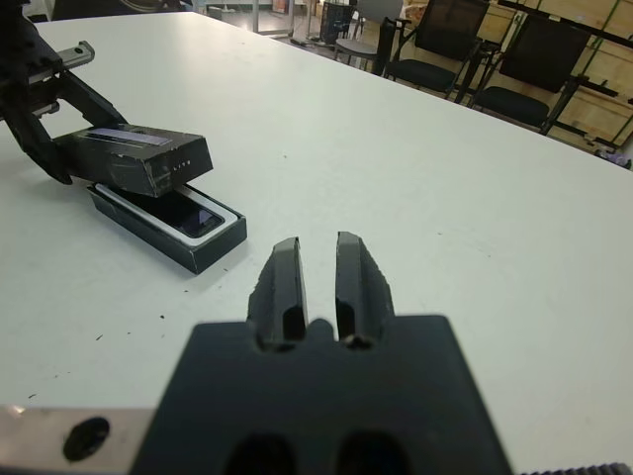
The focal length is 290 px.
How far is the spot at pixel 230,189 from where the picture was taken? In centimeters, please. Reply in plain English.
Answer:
The image puts the spot at pixel 230,189 at a depth of 27.3 centimetres.
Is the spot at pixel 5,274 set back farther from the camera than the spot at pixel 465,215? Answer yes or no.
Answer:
No
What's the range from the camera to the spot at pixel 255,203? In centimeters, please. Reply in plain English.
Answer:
In camera coordinates, the spot at pixel 255,203 has a depth of 26.4 centimetres.
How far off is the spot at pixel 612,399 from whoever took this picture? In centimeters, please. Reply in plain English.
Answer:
Relative to the camera, the spot at pixel 612,399 sits at a depth of 18.4 centimetres.
